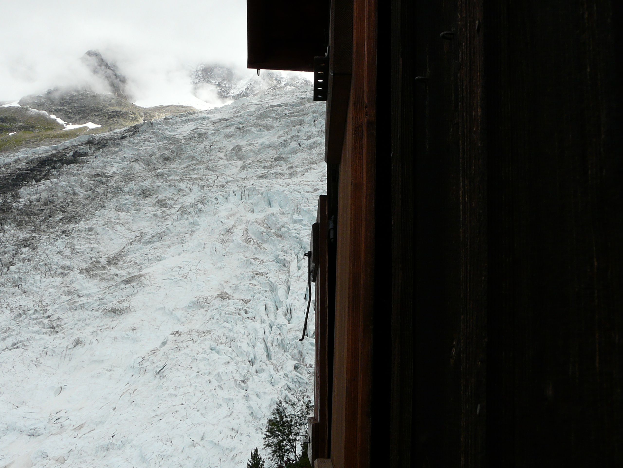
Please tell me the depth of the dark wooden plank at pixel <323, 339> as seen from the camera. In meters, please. I'd say 2.511 meters.
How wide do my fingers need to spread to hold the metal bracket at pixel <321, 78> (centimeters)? Best guess: 5.3 centimeters.
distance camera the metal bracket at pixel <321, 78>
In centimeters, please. Approximately 224.1 centimeters.
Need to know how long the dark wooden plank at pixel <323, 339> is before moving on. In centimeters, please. 103.6 centimeters, roughly.
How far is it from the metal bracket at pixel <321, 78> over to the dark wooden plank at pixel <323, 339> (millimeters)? Roughly 1004 millimeters.
